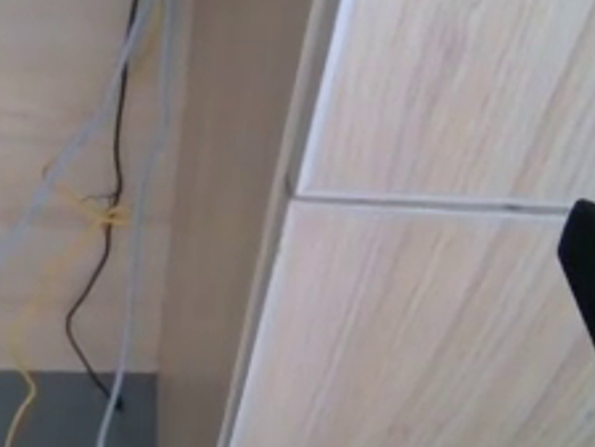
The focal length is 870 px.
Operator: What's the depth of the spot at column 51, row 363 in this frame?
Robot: 1119 millimetres
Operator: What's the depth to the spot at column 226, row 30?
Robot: 544 millimetres
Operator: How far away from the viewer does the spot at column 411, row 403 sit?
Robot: 496 millimetres
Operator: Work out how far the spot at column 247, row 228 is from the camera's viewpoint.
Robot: 447 millimetres
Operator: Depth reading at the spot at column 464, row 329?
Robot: 461 millimetres
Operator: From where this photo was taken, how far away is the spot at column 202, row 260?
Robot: 639 millimetres
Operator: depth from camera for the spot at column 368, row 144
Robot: 358 millimetres
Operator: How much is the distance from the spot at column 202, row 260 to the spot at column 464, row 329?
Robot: 237 millimetres
